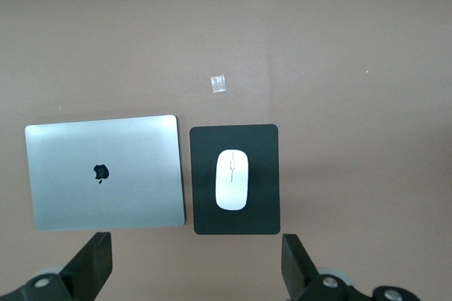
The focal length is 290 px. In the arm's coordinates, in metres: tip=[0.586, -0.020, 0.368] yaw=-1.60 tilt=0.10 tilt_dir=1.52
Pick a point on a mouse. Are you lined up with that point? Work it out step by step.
Mouse: pixel (232, 162)
Going straight down, the gripper lands at: (230, 147)
Offset right in the image ≈ 0.003 m
Offset up in the image ≈ -0.024 m
Image right, in the arm's axes = (cos(yaw), sin(yaw)) = (cos(-1.60), sin(-1.60)) = (-0.029, -1.000)
Image up, in the arm's axes = (-sin(yaw), cos(yaw)) = (1.000, -0.029)
Move = offset right × image right + offset up × image up = 0.003 × (-0.029, -1.000) + (-0.024) × (1.000, -0.029) = (-0.024, -0.002) m
New position = tip + move = (0.586, -0.020) + (-0.024, -0.002) = (0.562, -0.022) m
Length of the move = √((-0.024)² + (-0.002)²) = 0.024 m
Lined up (within 0.02 m)? 0.024 ≥ 0.02, so no
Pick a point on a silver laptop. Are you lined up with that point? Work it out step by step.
Silver laptop: pixel (103, 174)
Going straight down, the gripper lands at: (230, 147)
Offset right in the image ≈ -0.244 m
Offset up in the image ≈ -0.048 m
Image right, in the arm's axes = (cos(yaw), sin(yaw)) = (cos(-1.60), sin(-1.60)) = (-0.029, -1.000)
Image up, in the arm's axes = (-sin(yaw), cos(yaw)) = (1.000, -0.029)
Move = offset right × image right + offset up × image up = -0.244 × (-0.029, -1.000) + (-0.048) × (1.000, -0.029) = (-0.041, 0.245) m
New position = tip + move = (0.586, -0.020) + (-0.041, 0.245) = (0.545, 0.225) m
Length of the move = √((-0.041)² + 0.245²) = 0.248 m
Lined up (within 0.02 m)? 0.248 ≥ 0.02, so no
